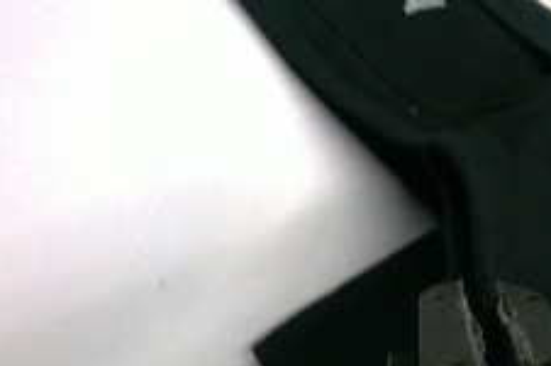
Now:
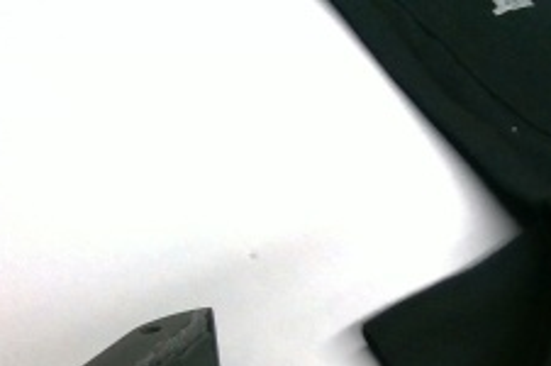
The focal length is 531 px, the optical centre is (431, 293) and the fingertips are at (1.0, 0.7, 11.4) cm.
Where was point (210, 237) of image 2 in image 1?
[119, 267]
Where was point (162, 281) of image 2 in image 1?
[66, 317]
